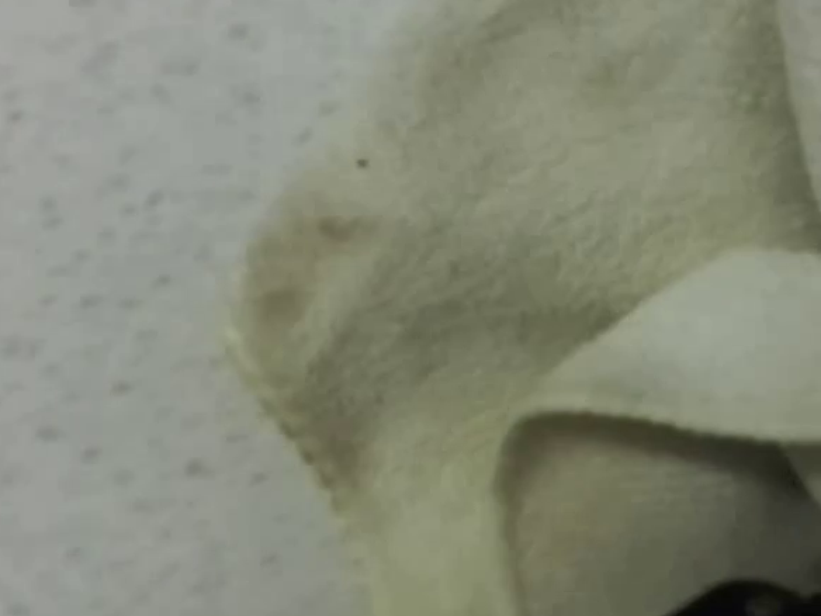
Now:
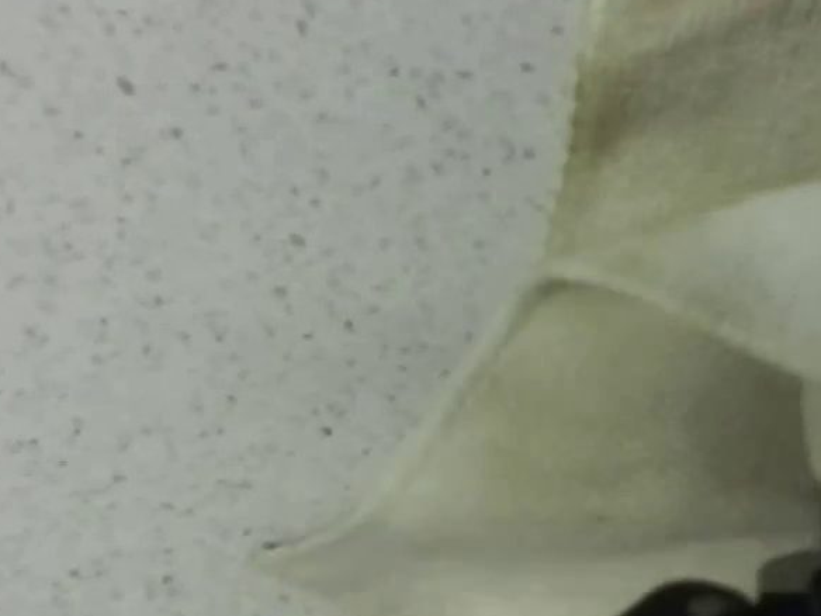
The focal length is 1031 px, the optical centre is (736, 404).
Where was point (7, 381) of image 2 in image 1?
out of view
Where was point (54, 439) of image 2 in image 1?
out of view
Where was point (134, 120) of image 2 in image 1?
out of view
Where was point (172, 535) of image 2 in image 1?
out of view
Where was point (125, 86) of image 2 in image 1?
out of view
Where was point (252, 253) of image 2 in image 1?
out of view
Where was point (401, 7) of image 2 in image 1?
out of view
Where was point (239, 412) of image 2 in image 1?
out of view
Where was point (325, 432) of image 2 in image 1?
out of view
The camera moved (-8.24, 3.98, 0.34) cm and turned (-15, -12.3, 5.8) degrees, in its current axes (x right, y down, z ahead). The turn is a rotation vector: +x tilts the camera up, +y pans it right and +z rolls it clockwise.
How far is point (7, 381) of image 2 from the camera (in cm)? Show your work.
In image 1: out of view, so can't triangulate
Depth by eye ≈ 19.7 cm
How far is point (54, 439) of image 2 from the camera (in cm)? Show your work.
In image 1: out of view, so can't triangulate
Depth by eye ≈ 20.3 cm
